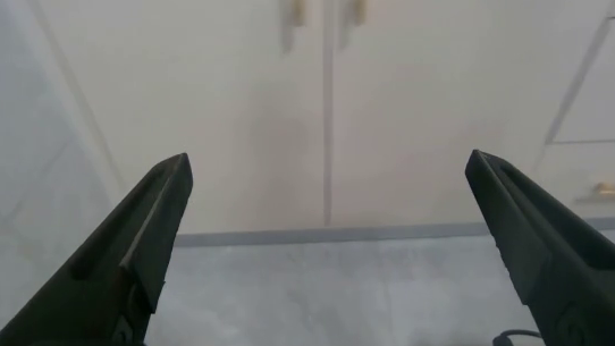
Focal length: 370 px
Along the viewing direction, how far away is the surface at <132, 64>? That's 542 mm.
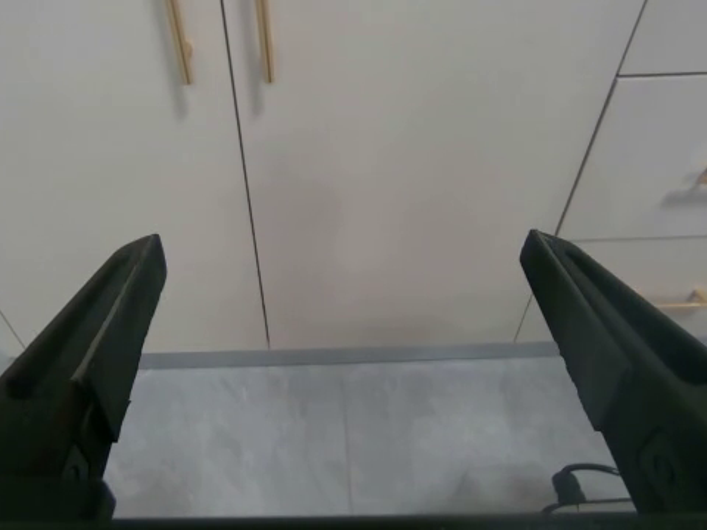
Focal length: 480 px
Along the viewing direction, how far away is the cupboard doors at <327, 162>? That's 547 mm.
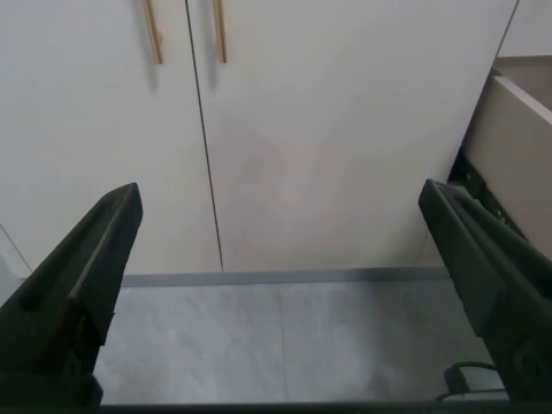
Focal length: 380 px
Along the viewing direction, how far away is the cabinet doors at <349, 127>? That's 559 mm.
